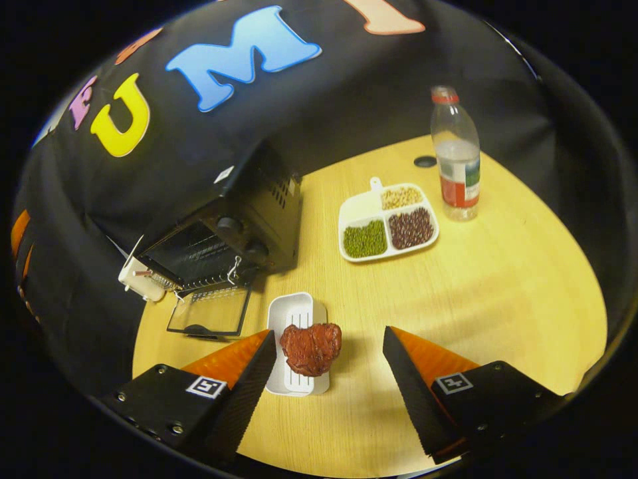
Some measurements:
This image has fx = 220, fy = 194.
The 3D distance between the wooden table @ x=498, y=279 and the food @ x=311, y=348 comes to 23.9 centimeters.
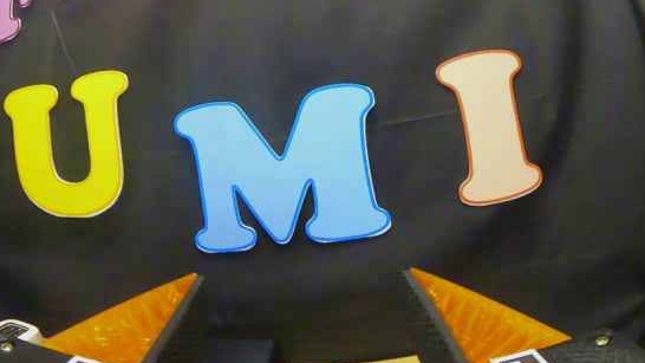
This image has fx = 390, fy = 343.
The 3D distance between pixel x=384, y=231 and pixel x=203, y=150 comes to 34.1 centimeters.
